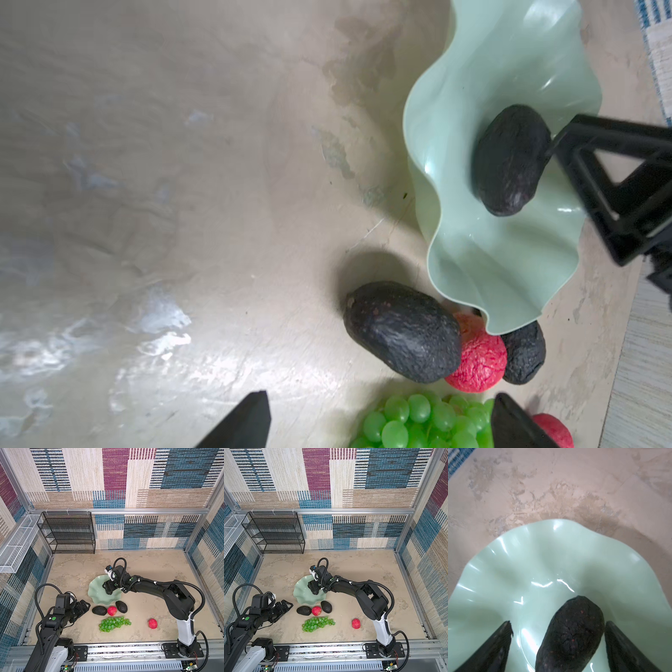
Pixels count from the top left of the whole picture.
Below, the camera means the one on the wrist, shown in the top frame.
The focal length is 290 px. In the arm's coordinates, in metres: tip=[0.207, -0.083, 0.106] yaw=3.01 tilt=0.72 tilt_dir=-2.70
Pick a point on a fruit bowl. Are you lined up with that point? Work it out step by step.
Fruit bowl: at (494, 274)
Spot straight below the gripper: (280, 324)
Gap right in the image: about 0.175 m
Gap up in the image: about 0.014 m
Image right, in the arm's axes = (cos(yaw), sin(yaw)) = (cos(3.01), sin(3.01)) = (-0.991, 0.131)
Image up, in the arm's axes = (-sin(yaw), cos(yaw)) = (-0.131, -0.991)
Move = gap right * image right + gap up * image up = 0.175 * (-0.991, 0.131) + 0.014 * (-0.131, -0.991) = (-0.175, 0.009) m
New position = tip + move = (0.207, -0.083) + (-0.175, 0.009) = (0.032, -0.074) m
Distance to move = sqrt((-0.175)^2 + 0.009^2) = 0.175 m
Lined up (within 0.02 m)? 0.175 >= 0.02, so no
